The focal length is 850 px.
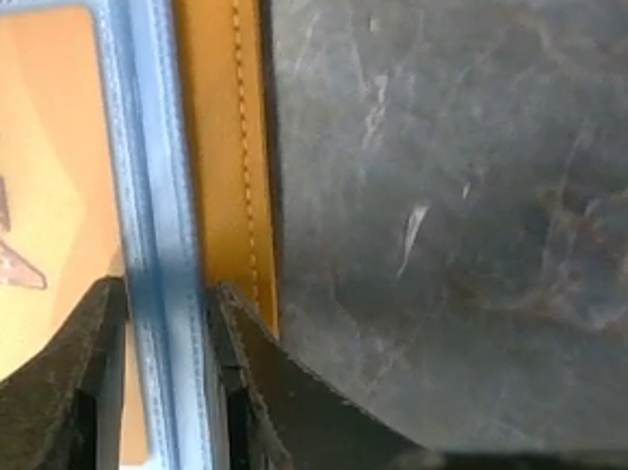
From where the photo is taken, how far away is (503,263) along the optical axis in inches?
5.62

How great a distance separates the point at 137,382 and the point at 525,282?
7.0 cm

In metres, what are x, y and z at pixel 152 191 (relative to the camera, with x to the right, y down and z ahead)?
(-0.028, -0.008, 0.147)

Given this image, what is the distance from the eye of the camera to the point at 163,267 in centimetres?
15.0

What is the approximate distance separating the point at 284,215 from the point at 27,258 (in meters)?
0.049

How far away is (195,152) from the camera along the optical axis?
148mm

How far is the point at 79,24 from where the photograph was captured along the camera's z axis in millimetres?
141

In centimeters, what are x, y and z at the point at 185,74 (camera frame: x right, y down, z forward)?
(-2.2, -2.8, 14.5)

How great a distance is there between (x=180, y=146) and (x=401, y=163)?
3.7 cm

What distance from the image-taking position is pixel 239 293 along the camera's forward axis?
0.139 metres

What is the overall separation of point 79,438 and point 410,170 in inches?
3.04

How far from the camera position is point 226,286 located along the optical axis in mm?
141

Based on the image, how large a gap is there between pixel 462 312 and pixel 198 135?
0.053 metres

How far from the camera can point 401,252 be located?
0.147m

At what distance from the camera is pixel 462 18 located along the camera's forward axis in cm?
13.6

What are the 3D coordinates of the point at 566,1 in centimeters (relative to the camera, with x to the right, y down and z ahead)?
(3.7, -3.5, 13.2)

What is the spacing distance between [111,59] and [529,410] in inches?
3.58

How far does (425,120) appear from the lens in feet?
0.462
